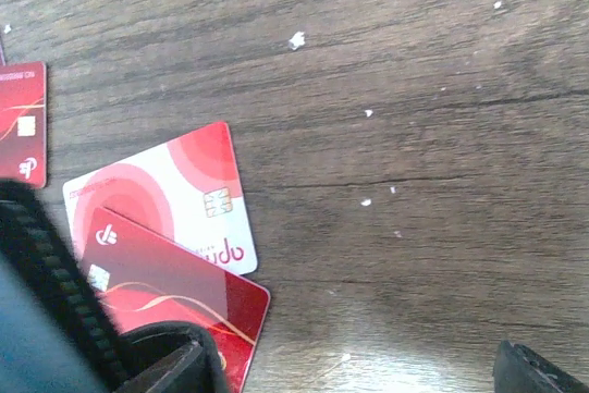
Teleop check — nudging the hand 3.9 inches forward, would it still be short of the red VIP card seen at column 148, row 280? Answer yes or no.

No.

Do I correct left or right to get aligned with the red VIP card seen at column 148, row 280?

I'd say left.

